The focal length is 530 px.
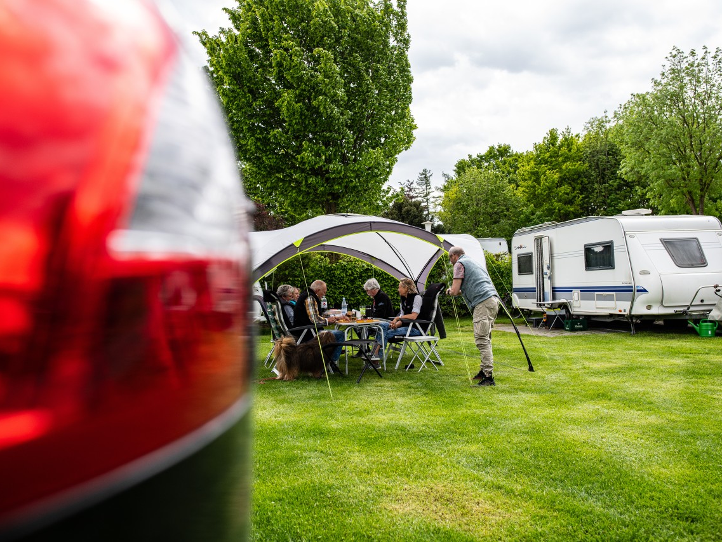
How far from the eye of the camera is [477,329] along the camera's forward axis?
695 centimetres

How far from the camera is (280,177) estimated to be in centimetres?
1683

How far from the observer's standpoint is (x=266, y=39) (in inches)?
640

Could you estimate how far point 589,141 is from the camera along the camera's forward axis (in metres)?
35.8

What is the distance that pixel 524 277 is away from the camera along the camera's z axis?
14.8 metres

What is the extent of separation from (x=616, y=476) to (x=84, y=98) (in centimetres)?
410

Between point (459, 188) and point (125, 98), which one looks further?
point (459, 188)

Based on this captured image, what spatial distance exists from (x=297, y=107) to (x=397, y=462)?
43.1 ft

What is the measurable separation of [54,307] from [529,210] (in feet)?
113

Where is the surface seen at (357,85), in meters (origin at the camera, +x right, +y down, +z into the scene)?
(-0.12, -5.83, 16.75)

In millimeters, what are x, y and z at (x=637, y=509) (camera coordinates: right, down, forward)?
(1671, 1440, 3200)

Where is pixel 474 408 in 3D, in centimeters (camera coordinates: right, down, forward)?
(121, 146, 564)

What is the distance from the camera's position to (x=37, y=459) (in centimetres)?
38

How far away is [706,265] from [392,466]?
1015cm

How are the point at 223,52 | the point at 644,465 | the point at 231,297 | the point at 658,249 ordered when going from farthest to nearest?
the point at 223,52 → the point at 658,249 → the point at 644,465 → the point at 231,297

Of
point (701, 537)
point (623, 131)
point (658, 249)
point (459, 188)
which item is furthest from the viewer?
point (459, 188)

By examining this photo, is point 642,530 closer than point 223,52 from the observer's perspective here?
Yes

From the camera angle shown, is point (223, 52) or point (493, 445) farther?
point (223, 52)

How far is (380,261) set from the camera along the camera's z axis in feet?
43.6

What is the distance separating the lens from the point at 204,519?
0.51 metres

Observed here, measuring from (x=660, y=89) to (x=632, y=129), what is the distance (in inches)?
73.8

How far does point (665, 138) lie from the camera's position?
849 inches

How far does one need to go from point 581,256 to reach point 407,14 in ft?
33.9
